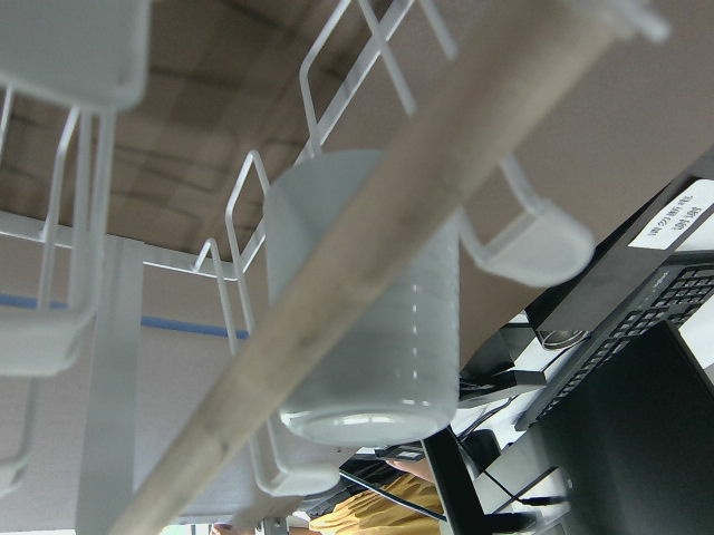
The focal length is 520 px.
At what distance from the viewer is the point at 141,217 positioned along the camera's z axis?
0.279m

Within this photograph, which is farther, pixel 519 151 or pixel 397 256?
pixel 519 151

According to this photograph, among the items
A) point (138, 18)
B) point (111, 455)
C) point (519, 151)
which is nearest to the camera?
point (138, 18)

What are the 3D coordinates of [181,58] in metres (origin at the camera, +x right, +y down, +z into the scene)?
(-0.076, -0.089, 0.220)

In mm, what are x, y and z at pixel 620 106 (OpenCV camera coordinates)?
(150, -91, 294)

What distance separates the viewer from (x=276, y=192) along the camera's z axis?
15.9 cm

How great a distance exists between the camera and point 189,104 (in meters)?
0.236

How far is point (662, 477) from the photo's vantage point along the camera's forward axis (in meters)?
0.419

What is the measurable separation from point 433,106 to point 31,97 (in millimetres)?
219

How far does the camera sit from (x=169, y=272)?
31.3 centimetres

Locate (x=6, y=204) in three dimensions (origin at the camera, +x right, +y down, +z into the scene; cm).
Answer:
(-17.4, -3.0, 25.4)

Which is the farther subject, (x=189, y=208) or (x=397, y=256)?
(x=189, y=208)

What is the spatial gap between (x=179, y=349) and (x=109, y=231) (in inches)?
4.85

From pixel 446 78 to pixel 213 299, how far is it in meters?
0.302

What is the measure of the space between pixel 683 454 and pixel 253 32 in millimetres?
433

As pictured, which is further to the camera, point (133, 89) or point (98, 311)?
point (98, 311)

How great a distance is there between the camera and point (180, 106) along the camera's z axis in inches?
9.30

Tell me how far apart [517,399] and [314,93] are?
2.343 ft

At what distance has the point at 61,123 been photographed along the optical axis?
229mm

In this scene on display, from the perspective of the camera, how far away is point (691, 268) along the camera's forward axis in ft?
2.028

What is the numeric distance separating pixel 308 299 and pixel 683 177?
432 millimetres

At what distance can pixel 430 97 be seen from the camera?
0.211ft

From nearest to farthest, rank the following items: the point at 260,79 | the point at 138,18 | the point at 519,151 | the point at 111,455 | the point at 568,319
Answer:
the point at 138,18 → the point at 111,455 → the point at 260,79 → the point at 519,151 → the point at 568,319
